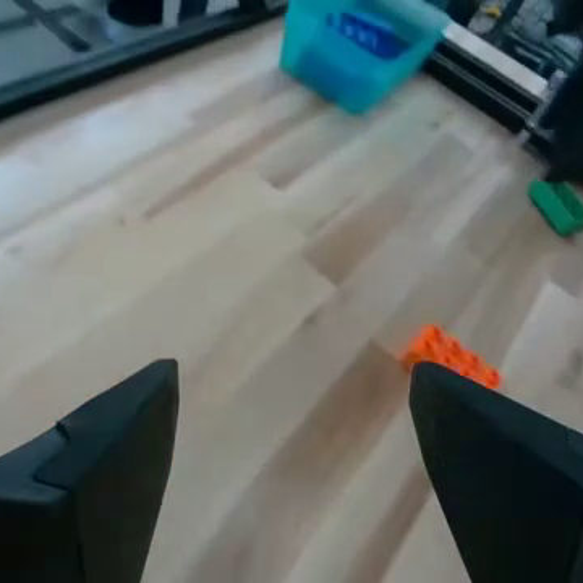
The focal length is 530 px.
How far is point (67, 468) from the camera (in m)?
0.062
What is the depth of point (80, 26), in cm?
205.6
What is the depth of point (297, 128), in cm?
50.5
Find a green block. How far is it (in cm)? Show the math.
Location: (561, 204)
Edge pixels: (543, 182), (579, 230)
Span in the image = sqrt((579 - 543)**2 + (230 - 182)**2) = 60 px
Physical span ~ 6.0 cm
Distance from the camera = focal length * physical span / span in the image = 530 * 6.0 / 60 = 53.0 cm
